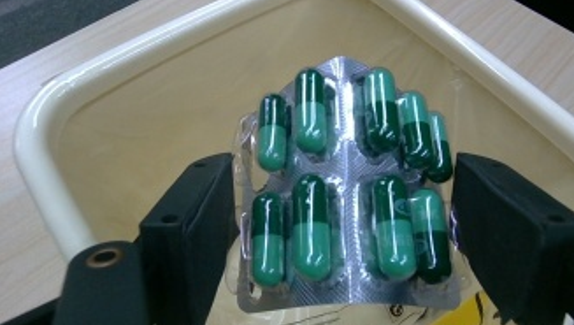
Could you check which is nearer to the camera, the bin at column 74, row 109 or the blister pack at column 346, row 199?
blister pack
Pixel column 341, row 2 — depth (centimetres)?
17.8
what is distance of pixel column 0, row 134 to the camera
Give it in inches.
11.8
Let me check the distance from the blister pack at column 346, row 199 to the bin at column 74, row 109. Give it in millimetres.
101
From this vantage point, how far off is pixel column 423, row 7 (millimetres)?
157
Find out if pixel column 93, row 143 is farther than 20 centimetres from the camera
No.
